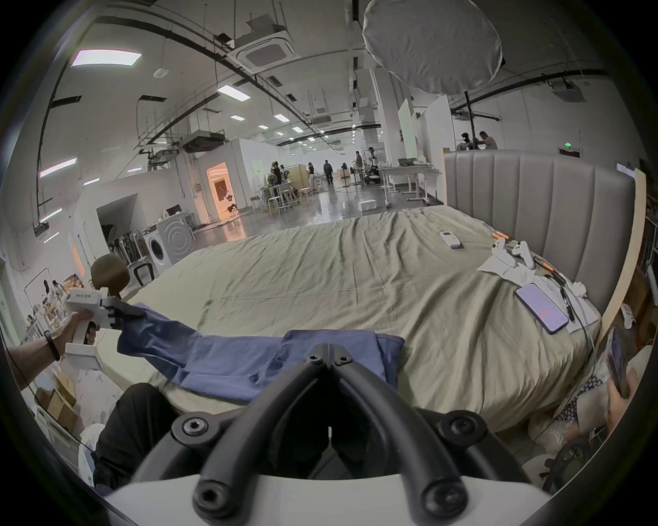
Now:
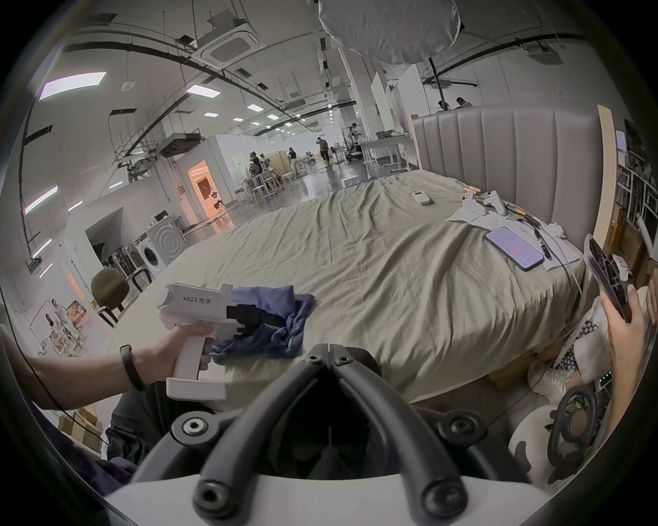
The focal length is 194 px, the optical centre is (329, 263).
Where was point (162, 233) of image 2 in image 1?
[172, 229]
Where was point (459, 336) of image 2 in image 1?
[489, 403]
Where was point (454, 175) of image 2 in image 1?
[481, 217]
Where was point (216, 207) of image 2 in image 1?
[229, 210]
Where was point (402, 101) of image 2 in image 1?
[427, 130]
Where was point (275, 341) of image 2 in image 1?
hidden
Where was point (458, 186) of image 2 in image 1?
[486, 230]
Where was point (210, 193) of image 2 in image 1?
[226, 195]
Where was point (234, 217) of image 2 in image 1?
[246, 224]
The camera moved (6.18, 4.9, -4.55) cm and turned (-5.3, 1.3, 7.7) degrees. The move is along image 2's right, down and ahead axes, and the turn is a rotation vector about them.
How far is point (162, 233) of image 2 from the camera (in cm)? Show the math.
In image 1: (172, 229)
Lens distortion: too large to triangulate
Depth by eye ≈ 215.9 cm
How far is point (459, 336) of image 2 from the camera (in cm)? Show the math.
In image 1: (489, 403)
Lens distortion: too large to triangulate
Depth by eye ≈ 23.8 cm
